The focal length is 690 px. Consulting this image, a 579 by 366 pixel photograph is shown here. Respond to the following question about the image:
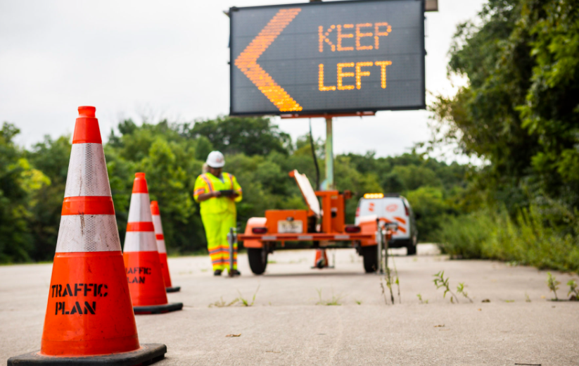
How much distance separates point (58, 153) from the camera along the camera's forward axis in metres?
46.7

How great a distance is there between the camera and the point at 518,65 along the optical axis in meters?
14.6

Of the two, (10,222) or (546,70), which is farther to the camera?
(10,222)

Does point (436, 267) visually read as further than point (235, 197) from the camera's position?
Yes

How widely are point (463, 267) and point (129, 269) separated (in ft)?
29.2

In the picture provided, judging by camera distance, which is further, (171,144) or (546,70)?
(171,144)

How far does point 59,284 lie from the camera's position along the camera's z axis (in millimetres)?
3813

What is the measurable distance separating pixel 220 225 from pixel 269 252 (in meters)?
1.57

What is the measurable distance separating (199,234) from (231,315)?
2018 inches

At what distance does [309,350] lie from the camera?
4221 millimetres

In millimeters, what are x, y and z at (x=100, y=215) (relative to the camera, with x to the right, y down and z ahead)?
(-1084, 184, 3991)

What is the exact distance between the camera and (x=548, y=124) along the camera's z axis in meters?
12.1

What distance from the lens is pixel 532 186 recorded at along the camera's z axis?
1408 cm

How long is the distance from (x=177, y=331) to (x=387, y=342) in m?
1.58

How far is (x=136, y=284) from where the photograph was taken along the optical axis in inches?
241

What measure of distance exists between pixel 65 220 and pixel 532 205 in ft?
36.2

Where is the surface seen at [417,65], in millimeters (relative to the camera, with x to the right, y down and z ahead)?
(2408, -2203, 13044)

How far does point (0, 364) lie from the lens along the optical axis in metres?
3.90

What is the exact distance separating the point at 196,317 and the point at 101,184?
2.24m

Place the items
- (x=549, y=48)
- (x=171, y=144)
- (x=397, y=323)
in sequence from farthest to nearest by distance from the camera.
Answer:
(x=171, y=144)
(x=549, y=48)
(x=397, y=323)

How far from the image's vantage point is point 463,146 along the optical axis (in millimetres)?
21363

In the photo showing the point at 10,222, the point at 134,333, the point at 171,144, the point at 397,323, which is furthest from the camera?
the point at 171,144

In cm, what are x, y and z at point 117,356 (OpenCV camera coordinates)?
(-89, 90, 361)
